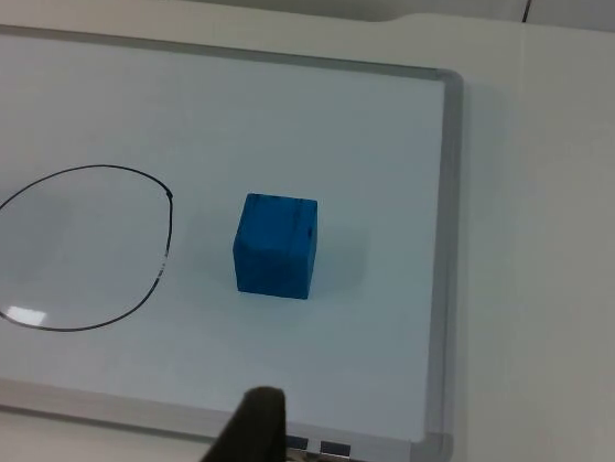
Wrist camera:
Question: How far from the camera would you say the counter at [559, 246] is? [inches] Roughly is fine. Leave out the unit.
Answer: 20

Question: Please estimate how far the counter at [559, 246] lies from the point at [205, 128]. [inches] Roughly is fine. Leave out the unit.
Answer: 12

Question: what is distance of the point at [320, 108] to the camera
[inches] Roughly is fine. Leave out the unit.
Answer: 24

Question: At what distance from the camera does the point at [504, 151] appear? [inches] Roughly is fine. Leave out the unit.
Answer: 23

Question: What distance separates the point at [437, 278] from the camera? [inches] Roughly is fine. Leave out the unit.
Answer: 19

